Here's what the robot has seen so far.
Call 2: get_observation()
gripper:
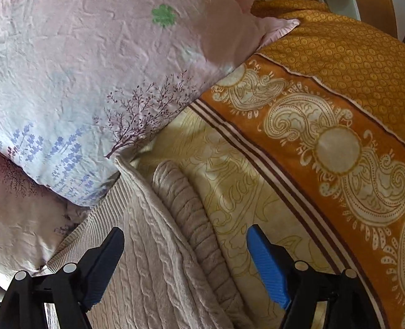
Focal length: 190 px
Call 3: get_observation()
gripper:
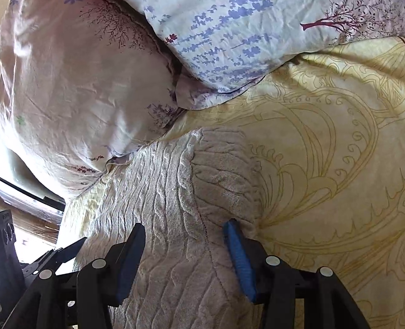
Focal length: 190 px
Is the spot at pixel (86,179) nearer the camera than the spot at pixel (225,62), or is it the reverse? spot at pixel (225,62)
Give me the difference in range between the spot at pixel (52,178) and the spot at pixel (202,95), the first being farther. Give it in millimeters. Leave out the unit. 83
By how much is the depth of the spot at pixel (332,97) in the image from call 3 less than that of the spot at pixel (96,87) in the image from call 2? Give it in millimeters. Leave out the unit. 21
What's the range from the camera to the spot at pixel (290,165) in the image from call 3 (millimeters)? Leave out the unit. 133
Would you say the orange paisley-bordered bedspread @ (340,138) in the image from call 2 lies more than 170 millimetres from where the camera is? No.
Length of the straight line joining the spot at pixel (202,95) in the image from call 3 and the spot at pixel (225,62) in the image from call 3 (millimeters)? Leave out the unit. 65
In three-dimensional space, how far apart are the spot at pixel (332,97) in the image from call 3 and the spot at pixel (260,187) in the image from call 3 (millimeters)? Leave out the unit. 101
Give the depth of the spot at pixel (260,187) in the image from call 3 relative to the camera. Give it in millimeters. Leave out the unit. 139
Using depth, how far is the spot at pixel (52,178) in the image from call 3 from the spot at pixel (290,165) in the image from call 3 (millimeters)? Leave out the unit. 430
